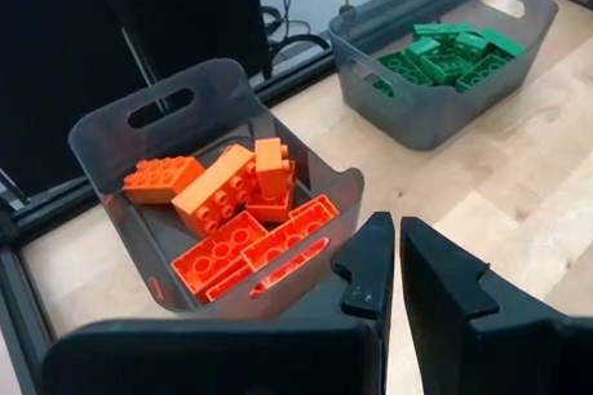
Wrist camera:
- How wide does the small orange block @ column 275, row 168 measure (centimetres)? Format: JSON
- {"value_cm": 2.4}
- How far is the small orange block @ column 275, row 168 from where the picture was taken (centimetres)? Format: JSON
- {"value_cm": 30.5}
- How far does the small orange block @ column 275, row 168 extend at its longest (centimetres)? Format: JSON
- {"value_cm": 4.4}
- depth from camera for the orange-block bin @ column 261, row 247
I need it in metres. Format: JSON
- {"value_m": 0.275}
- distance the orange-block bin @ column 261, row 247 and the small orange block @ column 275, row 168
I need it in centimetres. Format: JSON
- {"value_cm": 6.0}
